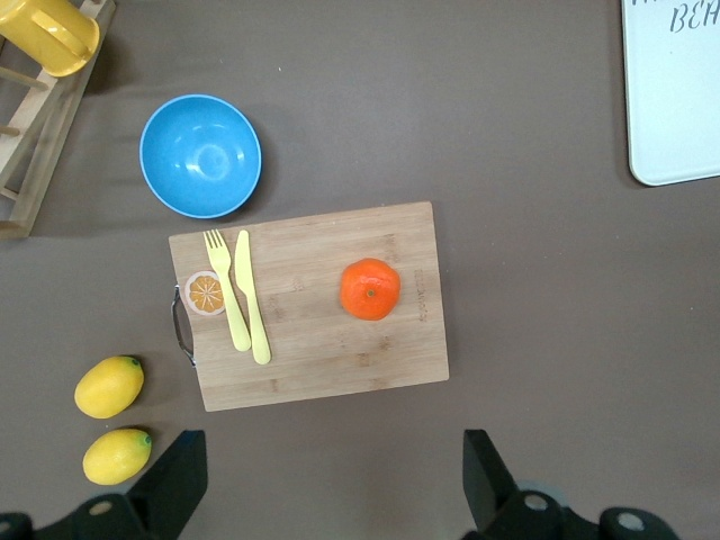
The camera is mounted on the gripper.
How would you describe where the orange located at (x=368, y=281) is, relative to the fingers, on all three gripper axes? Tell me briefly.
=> 15mm to the right, 25mm up and 337mm forward.
